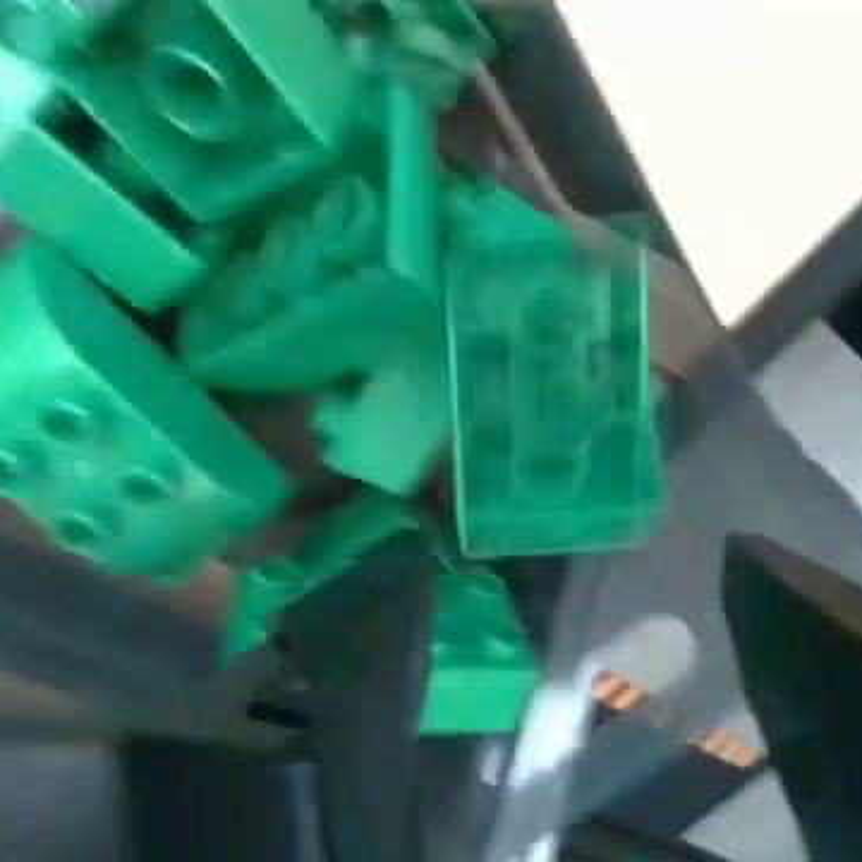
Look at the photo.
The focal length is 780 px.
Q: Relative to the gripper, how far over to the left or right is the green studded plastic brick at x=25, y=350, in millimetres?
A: 81 left
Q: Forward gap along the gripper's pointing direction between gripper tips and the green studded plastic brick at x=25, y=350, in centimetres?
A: 1.5
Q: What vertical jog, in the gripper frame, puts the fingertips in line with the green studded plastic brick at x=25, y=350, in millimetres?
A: 29 up
